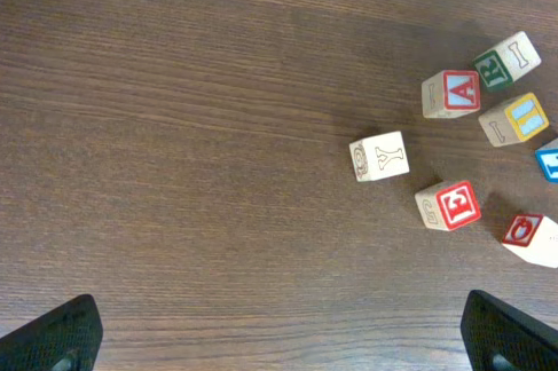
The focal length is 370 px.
How far ahead of the fingertips is the pale block seen at (378, 151), measured along the gripper's pointing direction in millimetres? -> 175
To center the bird block seen at (510, 60) on the gripper's axis, what sideways and vertical motion is required in millimetres? Count right and up as positive. -> 174, 33
Do we move right or left to line up with the pale block seen at (378, 151)? -> right
